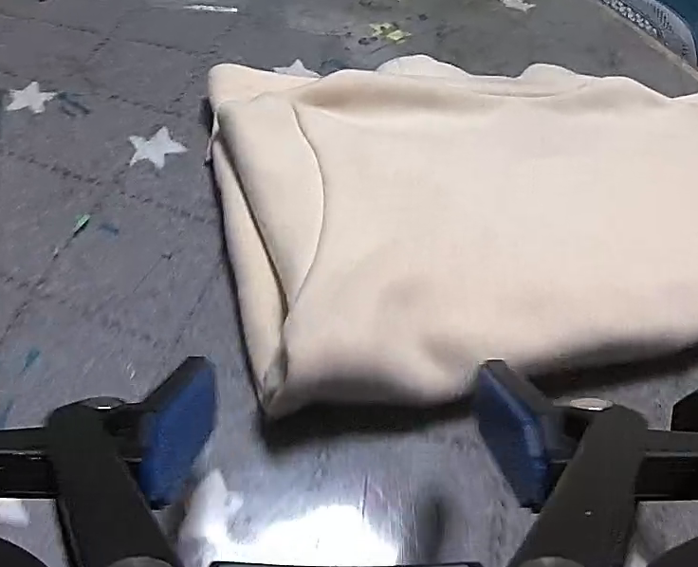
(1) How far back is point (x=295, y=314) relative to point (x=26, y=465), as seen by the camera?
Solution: 106mm
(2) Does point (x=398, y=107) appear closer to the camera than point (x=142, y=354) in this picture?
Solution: No
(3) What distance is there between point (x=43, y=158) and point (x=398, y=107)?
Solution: 146mm
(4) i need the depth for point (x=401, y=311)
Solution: 199mm
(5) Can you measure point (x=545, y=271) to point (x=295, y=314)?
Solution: 83mm
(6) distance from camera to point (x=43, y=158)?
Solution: 256mm
